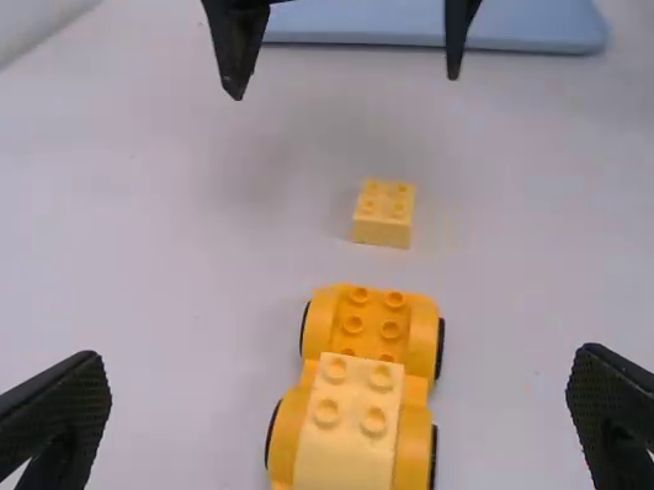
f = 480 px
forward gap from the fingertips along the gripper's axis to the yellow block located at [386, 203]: 175 millimeters
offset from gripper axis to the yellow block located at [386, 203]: 27 millimeters right, 50 millimeters down
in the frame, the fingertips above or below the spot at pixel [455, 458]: above
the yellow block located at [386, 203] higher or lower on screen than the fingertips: higher
